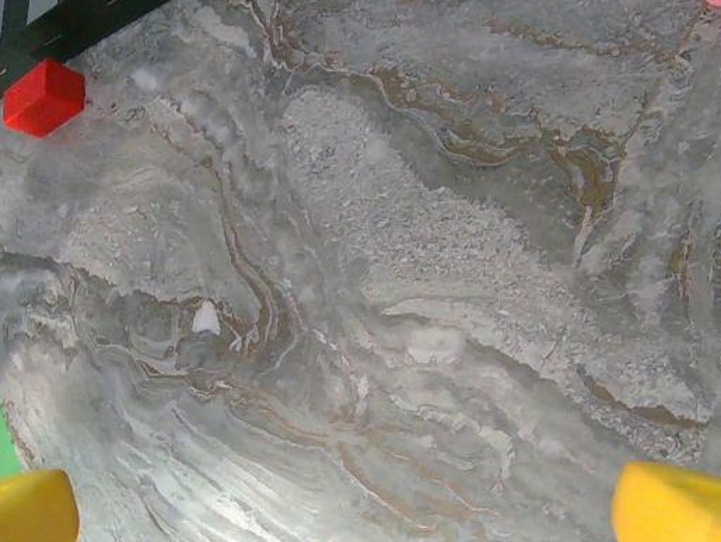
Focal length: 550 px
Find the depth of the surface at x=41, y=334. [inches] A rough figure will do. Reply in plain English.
The distance from the camera to the surface at x=41, y=334 is 15 inches.

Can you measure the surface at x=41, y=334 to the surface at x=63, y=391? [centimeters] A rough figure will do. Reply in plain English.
Measured point to point, the surface at x=41, y=334 and the surface at x=63, y=391 are 5 centimeters apart.

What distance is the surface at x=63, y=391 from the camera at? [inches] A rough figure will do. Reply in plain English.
The surface at x=63, y=391 is at a depth of 14 inches.

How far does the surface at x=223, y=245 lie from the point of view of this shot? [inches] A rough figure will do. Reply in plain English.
From the viewpoint of this photo, the surface at x=223, y=245 is 12 inches away.

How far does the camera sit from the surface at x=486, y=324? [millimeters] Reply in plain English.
The distance from the camera to the surface at x=486, y=324 is 211 millimeters.

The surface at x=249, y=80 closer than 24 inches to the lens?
yes

